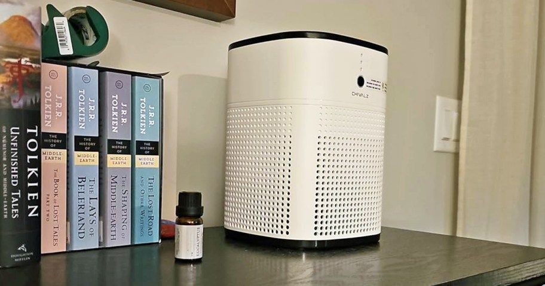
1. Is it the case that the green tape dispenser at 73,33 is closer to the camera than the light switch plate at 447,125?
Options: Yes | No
Yes
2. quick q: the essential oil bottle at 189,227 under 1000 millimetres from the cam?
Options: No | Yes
Yes
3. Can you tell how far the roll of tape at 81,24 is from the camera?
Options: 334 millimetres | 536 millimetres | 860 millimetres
860 millimetres
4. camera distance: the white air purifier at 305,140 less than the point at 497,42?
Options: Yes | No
Yes
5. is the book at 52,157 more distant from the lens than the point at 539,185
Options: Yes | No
No
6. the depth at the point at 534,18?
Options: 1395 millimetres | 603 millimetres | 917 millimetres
1395 millimetres
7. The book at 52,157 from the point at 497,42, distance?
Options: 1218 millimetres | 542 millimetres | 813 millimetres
813 millimetres
